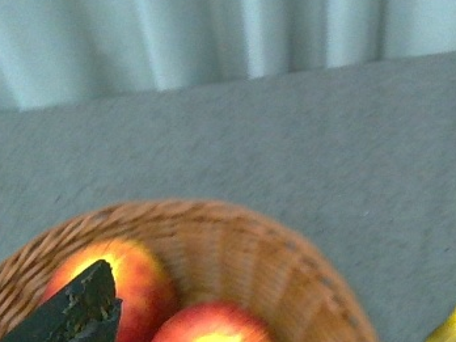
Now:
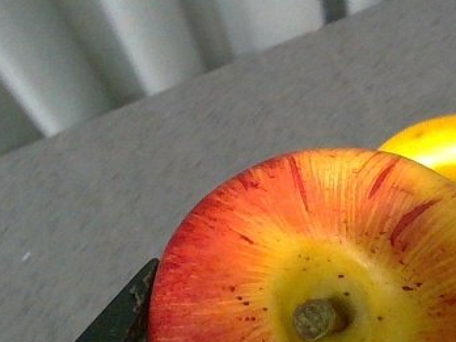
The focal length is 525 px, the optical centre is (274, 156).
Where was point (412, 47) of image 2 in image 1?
out of view
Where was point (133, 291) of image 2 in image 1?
on the gripper
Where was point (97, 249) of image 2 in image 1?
[298, 151]
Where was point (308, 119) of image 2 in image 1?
[451, 105]
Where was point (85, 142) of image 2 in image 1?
[283, 86]
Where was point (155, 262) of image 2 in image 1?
on the gripper
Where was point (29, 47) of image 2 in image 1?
[273, 10]
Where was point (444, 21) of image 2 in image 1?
out of view
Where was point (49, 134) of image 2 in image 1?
[253, 75]
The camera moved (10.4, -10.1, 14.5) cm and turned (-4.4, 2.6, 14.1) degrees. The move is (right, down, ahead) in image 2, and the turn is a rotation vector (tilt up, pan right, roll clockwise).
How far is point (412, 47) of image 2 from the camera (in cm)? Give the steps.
Same point in image 1: out of view, so can't triangulate
Depth by eye ≈ 39.3 cm
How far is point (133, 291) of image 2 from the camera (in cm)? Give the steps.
Same point in image 1: it moves with the camera, so can't triangulate
Depth by eye ≈ 8.0 cm
